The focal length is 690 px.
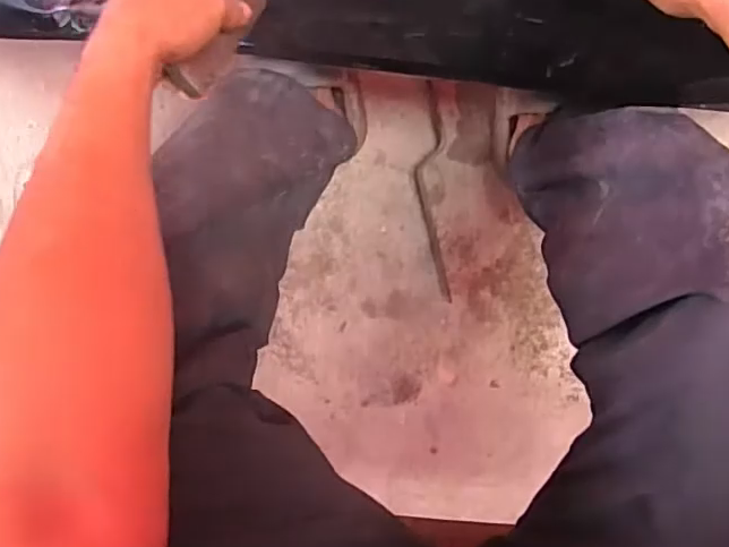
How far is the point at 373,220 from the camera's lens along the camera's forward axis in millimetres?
766

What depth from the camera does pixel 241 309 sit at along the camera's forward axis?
455mm

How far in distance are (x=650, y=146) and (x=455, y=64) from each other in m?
0.193

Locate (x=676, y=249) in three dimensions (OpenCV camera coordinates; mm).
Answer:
(153, -12, 314)

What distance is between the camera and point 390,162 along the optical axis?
0.752 metres

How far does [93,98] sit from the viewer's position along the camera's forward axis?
308 mm

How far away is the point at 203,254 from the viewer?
1.411 feet

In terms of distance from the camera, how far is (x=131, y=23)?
0.336 m

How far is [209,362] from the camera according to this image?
40.2 centimetres

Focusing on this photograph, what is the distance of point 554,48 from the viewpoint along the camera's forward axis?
1.642 feet

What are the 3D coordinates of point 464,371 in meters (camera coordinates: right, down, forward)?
(0.115, 0.112, 0.786)

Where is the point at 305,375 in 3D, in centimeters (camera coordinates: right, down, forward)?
(-6.9, 12.0, 81.4)

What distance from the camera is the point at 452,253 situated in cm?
76.4
